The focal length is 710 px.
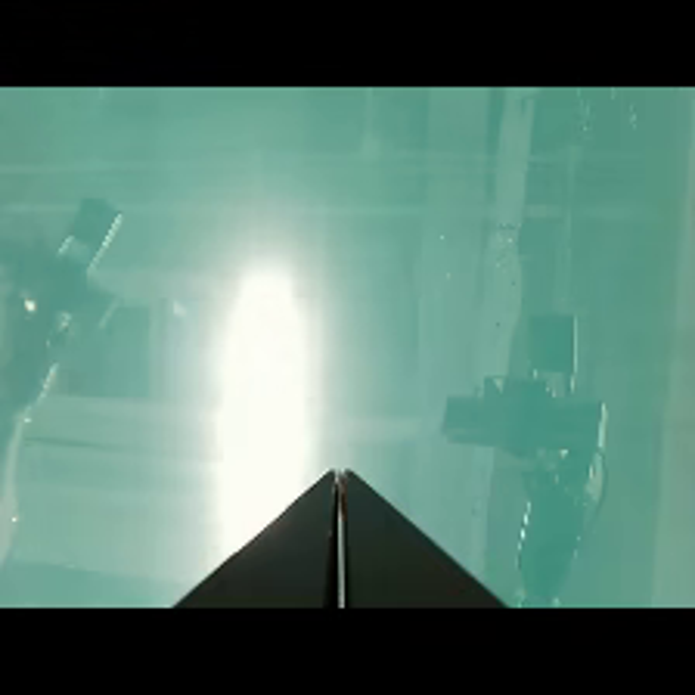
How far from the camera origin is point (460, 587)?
10.8cm

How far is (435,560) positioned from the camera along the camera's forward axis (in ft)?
0.389

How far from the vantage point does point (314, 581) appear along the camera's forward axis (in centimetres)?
11.9

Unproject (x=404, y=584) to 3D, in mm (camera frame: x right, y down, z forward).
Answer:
(16, 30, 109)

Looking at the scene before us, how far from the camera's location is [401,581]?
0.110 m

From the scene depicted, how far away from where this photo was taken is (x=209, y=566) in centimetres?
40.8

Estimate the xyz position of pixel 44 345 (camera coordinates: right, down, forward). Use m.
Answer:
(-0.154, -0.024, 0.426)

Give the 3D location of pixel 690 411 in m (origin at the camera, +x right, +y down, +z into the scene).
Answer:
(0.183, 0.012, 0.336)

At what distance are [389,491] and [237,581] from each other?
0.273 meters

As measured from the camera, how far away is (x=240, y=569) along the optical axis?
4.54 inches

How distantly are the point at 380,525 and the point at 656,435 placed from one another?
260 millimetres

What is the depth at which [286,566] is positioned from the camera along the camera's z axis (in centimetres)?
11.6

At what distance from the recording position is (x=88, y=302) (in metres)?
0.418

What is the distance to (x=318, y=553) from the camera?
0.124 metres
